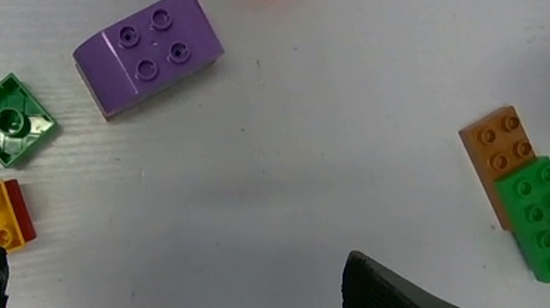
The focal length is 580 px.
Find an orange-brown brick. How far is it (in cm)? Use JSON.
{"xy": [498, 145], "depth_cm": 31.7}
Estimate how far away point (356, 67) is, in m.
0.31
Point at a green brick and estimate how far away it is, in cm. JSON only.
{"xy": [547, 231], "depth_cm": 31.1}
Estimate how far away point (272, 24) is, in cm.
30.6
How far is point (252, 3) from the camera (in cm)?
30.5
